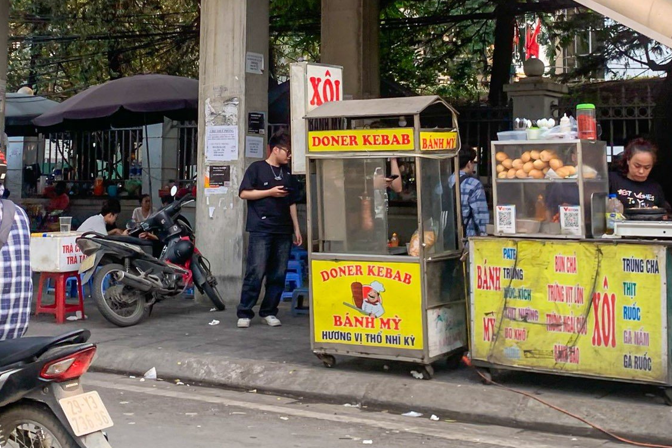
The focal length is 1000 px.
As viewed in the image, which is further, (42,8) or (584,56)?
(42,8)

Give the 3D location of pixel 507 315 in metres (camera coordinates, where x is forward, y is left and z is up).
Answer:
(7.22, -1.23, -0.65)

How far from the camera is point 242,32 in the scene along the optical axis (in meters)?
10.9

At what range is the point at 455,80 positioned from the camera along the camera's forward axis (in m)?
22.1

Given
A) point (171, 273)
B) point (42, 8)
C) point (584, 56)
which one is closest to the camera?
point (171, 273)

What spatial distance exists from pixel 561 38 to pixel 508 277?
11.8 metres

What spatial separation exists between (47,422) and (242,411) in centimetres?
319

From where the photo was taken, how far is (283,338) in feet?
30.3

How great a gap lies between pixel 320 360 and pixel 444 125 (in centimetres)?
225

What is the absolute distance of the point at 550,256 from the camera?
703 centimetres

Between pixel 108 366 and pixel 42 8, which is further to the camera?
pixel 42 8

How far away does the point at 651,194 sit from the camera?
759cm

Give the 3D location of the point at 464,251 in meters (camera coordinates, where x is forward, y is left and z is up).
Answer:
(7.75, -0.99, -0.21)

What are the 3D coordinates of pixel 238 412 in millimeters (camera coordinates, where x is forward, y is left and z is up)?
(6964, 673, -1298)

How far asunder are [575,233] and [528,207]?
44 centimetres

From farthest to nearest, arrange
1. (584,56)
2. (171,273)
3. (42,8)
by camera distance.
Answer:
(42,8) > (584,56) > (171,273)

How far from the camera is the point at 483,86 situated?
2607 centimetres

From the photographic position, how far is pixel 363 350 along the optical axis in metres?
7.65

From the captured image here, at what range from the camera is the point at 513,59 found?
22253mm

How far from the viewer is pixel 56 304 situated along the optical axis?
10422 millimetres

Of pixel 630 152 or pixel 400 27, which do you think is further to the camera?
pixel 400 27

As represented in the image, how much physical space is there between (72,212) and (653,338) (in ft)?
37.9

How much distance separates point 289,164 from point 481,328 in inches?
122
